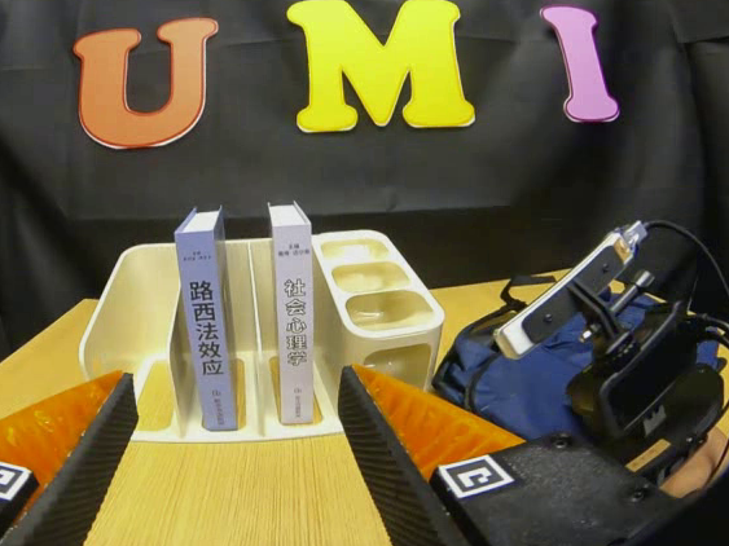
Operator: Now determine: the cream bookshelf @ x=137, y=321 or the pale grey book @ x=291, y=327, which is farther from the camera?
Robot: As for the cream bookshelf @ x=137, y=321 and the pale grey book @ x=291, y=327, the farther away is the cream bookshelf.
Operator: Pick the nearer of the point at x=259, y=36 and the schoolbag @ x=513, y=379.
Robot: Of the point at x=259, y=36 and the schoolbag @ x=513, y=379, nearest the camera position is the schoolbag @ x=513, y=379.
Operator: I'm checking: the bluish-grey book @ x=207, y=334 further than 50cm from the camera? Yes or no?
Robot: no
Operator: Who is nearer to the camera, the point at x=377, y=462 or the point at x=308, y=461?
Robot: Out of the point at x=377, y=462 and the point at x=308, y=461, closest to the camera is the point at x=377, y=462.
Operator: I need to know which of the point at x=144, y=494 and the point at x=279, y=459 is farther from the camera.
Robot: Given the point at x=144, y=494 and the point at x=279, y=459, the farther one from the lens is the point at x=279, y=459.
